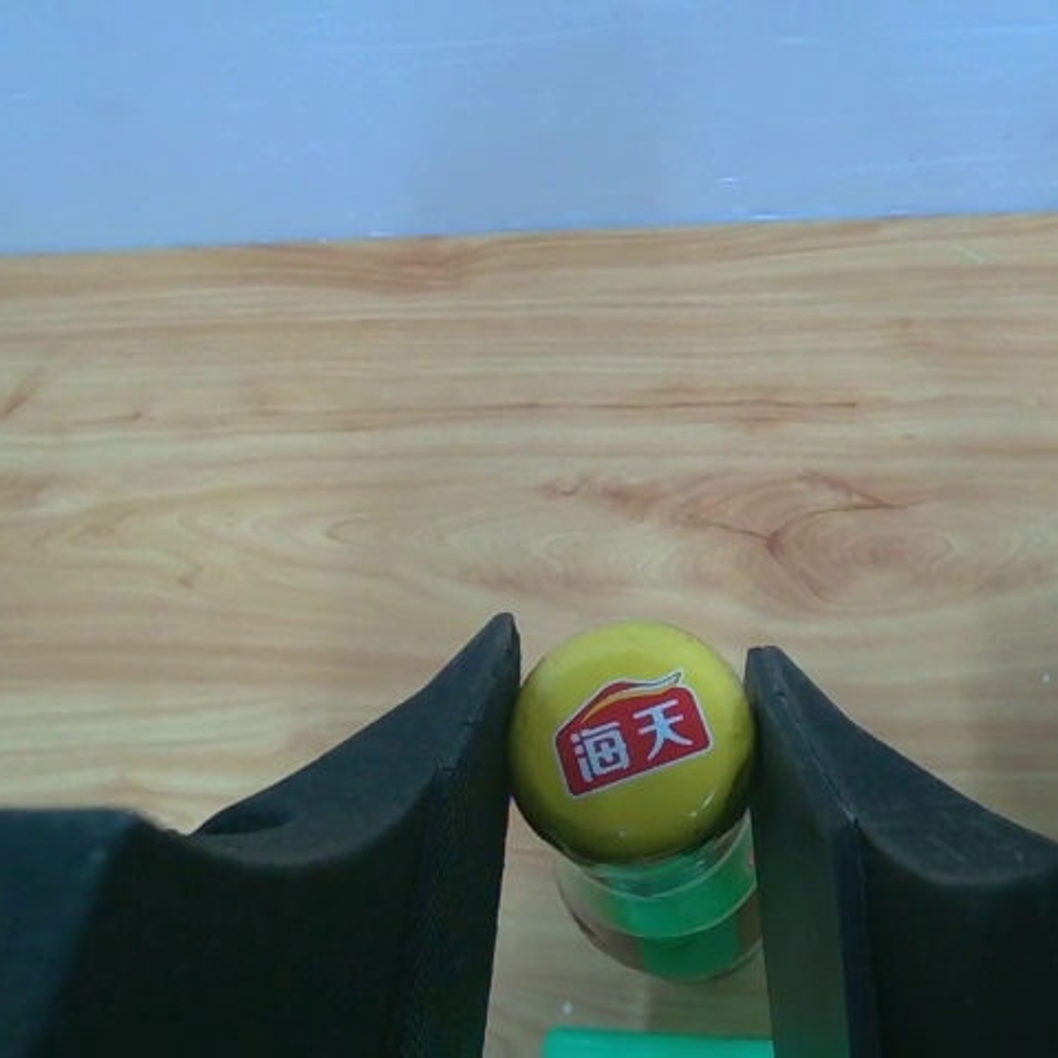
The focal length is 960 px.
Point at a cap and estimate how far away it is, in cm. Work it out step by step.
Position in the image: (633, 721)
Endpoints: (631, 622), (631, 860)
Apparent size = 860 − 622 = 238 px
True size ≈ 3.1 cm
Depth = focal length × true size ÷ apparent size = 960 × 3.1 ÷ 238 = 12.5 cm
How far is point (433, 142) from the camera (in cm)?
38.2
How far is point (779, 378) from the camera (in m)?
0.372
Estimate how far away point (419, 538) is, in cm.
35.8
